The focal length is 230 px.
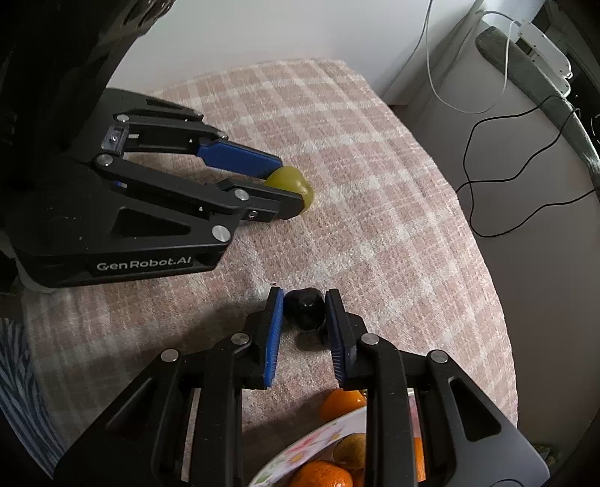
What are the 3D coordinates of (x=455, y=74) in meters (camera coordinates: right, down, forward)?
(0.320, -0.338, 0.307)

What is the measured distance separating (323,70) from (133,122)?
0.243 metres

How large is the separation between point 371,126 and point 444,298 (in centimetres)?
17.9

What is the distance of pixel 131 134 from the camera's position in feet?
0.295

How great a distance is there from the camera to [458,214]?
196 mm

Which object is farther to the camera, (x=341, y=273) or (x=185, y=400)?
(x=341, y=273)

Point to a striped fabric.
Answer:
(15, 375)

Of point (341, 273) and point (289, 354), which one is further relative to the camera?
point (341, 273)

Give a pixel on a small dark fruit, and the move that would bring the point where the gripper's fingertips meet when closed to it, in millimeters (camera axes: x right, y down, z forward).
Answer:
(306, 309), offset (1, 1, -13)

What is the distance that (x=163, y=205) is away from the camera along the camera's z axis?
0.076 metres

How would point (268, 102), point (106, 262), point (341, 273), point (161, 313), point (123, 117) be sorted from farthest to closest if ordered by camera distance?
point (268, 102) → point (341, 273) → point (161, 313) → point (123, 117) → point (106, 262)

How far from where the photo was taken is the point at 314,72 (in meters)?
0.230

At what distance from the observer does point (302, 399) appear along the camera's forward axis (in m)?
0.118

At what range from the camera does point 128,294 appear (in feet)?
0.387

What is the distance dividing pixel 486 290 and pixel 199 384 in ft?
0.823

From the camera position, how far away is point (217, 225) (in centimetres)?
8.3

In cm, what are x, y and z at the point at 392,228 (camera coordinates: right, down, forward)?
(7.1, -0.7, 17.2)

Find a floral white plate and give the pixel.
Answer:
(300, 450)

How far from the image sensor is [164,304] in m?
0.121

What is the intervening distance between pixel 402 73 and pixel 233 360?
52.3 cm
